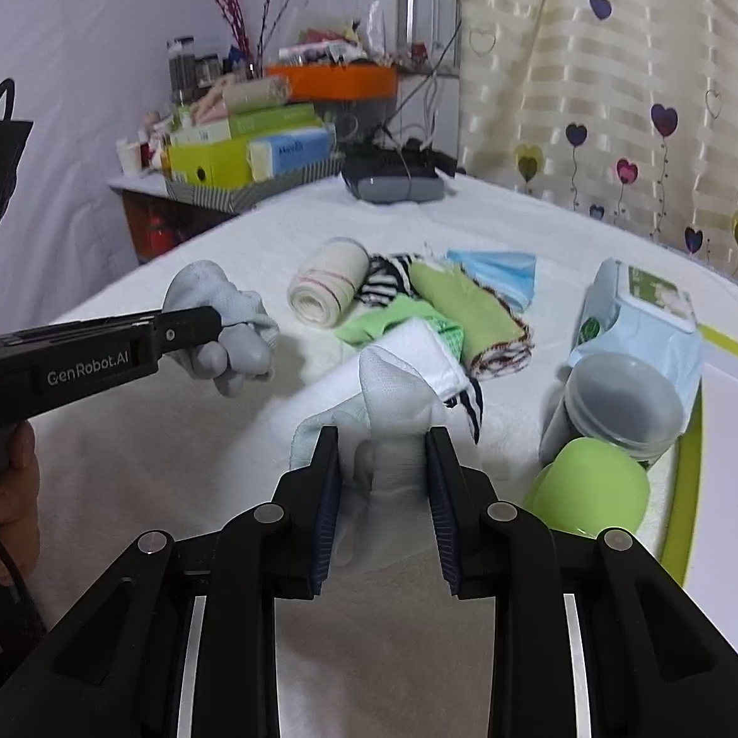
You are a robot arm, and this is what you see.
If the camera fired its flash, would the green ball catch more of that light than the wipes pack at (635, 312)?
yes
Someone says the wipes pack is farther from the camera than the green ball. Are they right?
yes
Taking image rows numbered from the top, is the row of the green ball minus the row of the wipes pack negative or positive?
positive
